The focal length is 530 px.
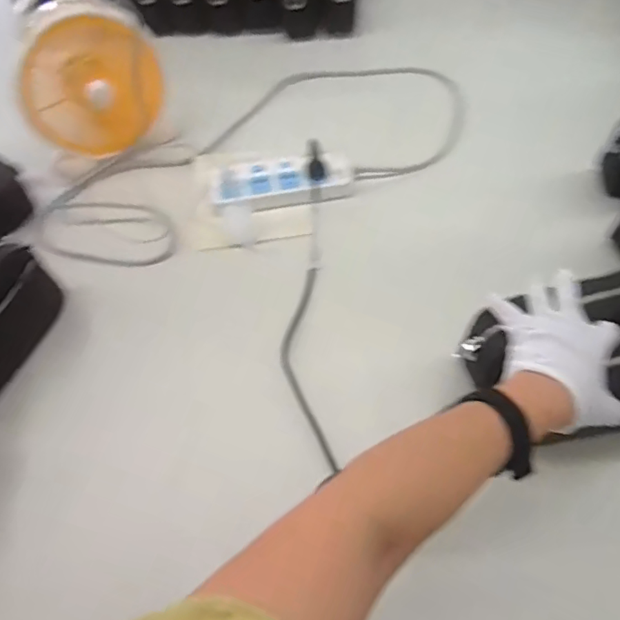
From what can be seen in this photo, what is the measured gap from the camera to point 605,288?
53.0 centimetres

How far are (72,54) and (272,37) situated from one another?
40.0 centimetres

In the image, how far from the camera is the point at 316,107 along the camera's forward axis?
84.0 centimetres

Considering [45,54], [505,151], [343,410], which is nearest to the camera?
[343,410]

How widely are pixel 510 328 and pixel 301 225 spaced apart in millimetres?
335

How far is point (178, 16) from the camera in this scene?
98.2 cm

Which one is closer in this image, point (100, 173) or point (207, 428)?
point (207, 428)

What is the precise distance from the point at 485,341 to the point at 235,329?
334mm

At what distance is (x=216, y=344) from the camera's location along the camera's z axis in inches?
28.22

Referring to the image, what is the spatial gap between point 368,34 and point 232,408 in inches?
29.95

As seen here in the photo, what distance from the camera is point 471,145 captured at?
814 mm

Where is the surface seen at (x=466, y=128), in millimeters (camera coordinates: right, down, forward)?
(246, -286, 839)

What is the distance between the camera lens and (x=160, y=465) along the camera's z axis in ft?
2.235

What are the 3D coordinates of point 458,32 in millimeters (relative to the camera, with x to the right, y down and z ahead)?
(286, -534, 1027)

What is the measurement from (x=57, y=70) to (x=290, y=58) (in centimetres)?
44.8

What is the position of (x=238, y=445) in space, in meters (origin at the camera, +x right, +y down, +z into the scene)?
(-0.094, 0.178, 0.699)

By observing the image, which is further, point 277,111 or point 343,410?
point 277,111

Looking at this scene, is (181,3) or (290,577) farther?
(181,3)

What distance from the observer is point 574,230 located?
71.0 centimetres

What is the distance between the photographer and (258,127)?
0.837 m

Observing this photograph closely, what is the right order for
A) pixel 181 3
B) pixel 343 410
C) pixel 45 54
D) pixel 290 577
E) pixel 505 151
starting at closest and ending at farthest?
1. pixel 290 577
2. pixel 343 410
3. pixel 45 54
4. pixel 505 151
5. pixel 181 3

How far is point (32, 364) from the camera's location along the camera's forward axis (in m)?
0.689

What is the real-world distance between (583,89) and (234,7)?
620mm
